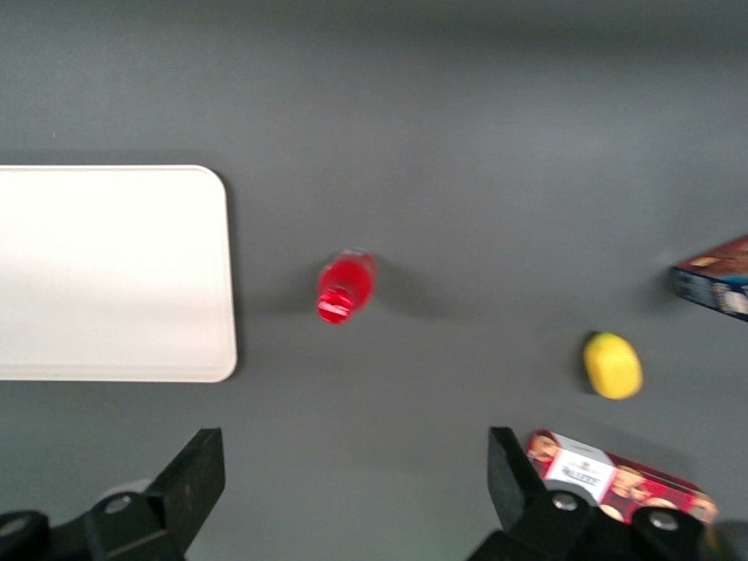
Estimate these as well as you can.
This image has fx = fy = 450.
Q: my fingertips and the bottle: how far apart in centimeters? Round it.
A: It measures 26 cm.
